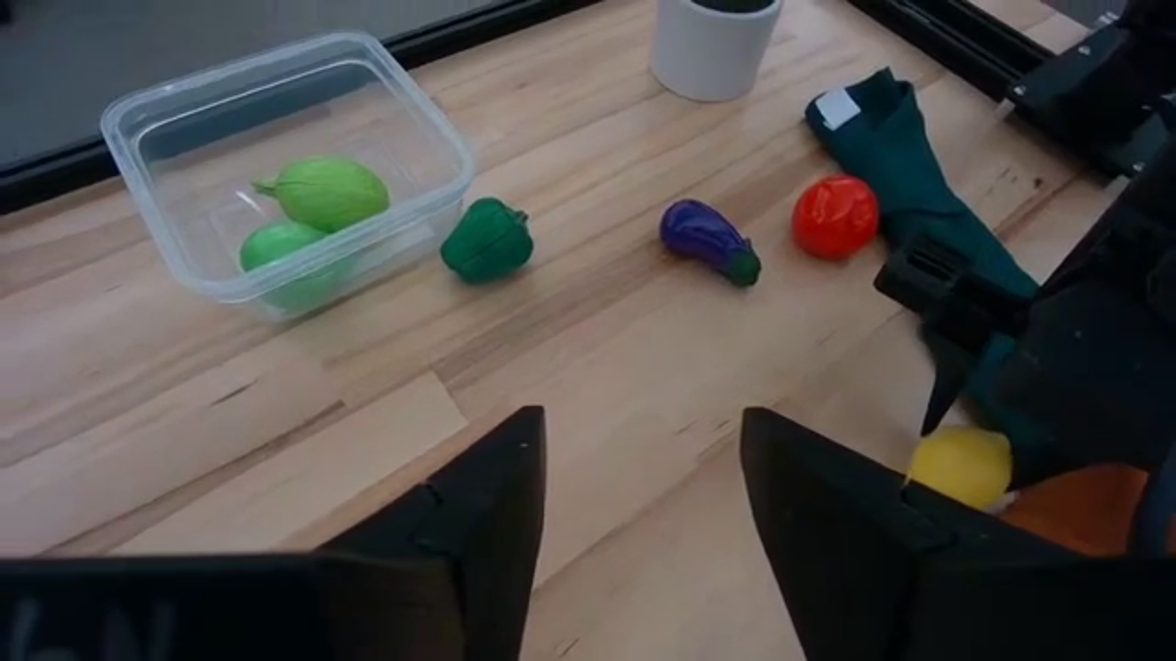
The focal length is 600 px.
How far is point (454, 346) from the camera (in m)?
0.362
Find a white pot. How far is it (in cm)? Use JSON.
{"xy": [712, 43], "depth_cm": 45.5}
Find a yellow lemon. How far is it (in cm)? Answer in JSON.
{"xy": [982, 452], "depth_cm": 30.9}
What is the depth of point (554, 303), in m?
0.384
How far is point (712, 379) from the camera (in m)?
0.366
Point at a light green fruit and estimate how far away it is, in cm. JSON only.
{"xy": [327, 191], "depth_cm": 35.7}
